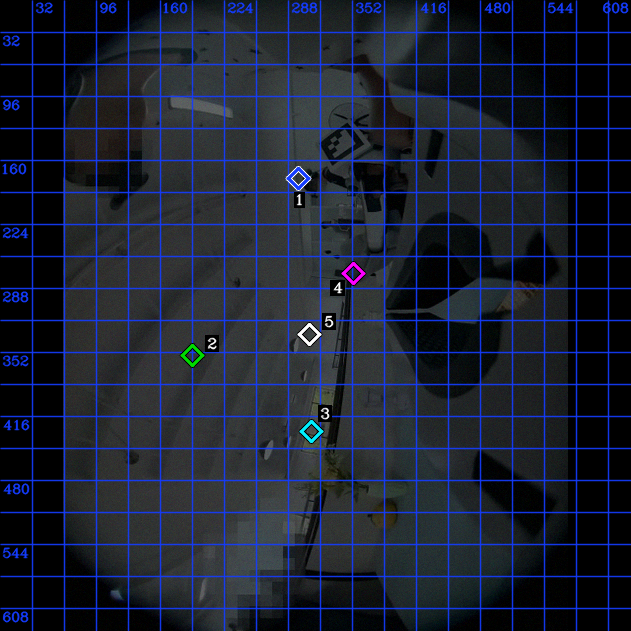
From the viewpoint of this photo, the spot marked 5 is 5.61 m away.
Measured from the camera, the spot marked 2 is 2.42 m away.
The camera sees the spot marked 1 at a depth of 2.68 m.
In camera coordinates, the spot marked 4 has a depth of 0.22 m.
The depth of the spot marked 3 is 4.46 m.
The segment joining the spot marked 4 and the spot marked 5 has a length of 5.45 m.
